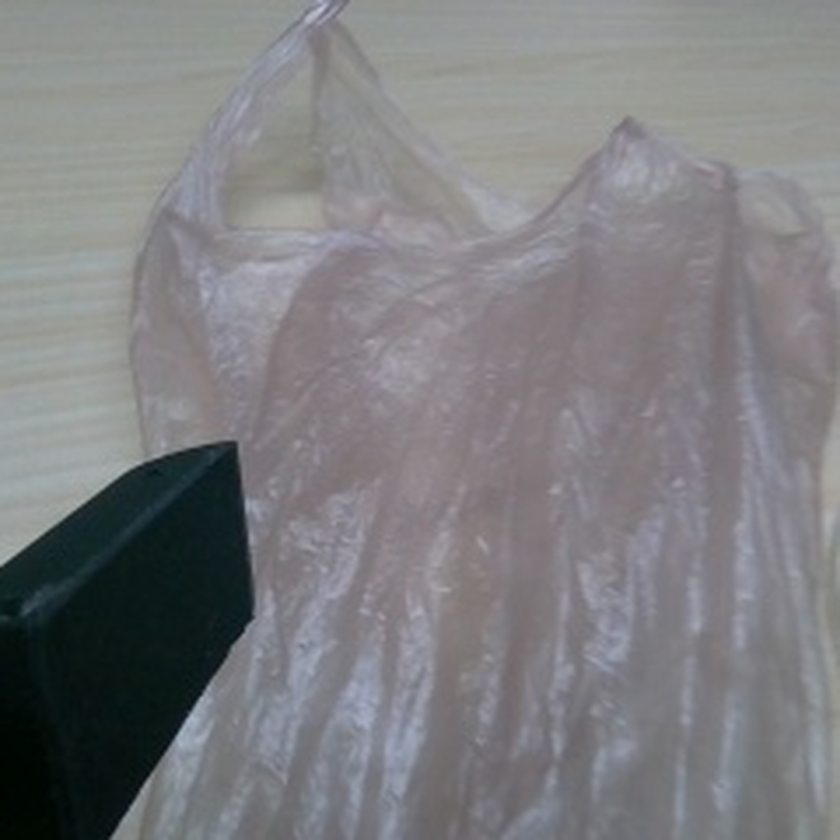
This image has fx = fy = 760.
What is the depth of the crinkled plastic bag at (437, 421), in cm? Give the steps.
Real size ≈ 18.0 cm
Endpoints: (144, 418), (822, 427)
Size in pixels = √((822 - 144)² + (427 - 418)²) = 678 px
Depth = focal length · real size / size in pixels = 760 · 18.0 / 678 = 20.2 cm
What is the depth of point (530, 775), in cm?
14.1
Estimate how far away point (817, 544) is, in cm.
18.9
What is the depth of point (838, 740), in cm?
15.5
